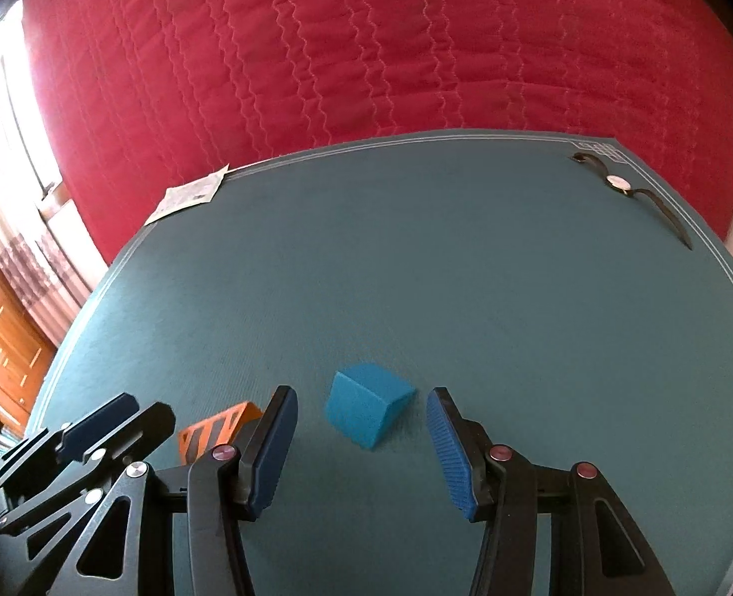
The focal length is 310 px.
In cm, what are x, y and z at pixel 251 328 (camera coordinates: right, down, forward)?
(-7.7, 2.0, 19.6)

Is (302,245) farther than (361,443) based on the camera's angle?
Yes

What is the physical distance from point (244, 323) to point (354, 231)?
0.11 metres

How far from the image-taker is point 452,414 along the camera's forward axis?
0.09 meters

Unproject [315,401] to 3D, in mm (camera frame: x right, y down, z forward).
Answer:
(-26, 53, 151)

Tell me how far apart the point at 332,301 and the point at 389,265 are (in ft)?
0.15

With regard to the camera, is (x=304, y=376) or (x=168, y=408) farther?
(x=304, y=376)

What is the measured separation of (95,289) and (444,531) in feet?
1.53

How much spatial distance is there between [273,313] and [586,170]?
0.36 metres

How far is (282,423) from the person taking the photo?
93 millimetres

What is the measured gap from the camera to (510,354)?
0.15m

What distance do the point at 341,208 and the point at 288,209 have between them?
2.38 inches

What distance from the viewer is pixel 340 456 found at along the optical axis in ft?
0.42

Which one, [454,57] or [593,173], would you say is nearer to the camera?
[593,173]

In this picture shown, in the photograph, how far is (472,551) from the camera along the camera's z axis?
0.286ft

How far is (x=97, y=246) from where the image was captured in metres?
0.63

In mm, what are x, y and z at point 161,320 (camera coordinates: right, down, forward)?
(-175, 17, 224)

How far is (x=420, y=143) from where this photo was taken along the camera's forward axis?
1.194ft

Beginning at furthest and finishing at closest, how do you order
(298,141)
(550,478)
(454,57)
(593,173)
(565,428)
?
(298,141) → (454,57) → (593,173) → (565,428) → (550,478)

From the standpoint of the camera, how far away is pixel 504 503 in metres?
0.05

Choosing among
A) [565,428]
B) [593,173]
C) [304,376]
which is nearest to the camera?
[565,428]

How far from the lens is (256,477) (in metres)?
0.07

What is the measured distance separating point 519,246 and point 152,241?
427 millimetres
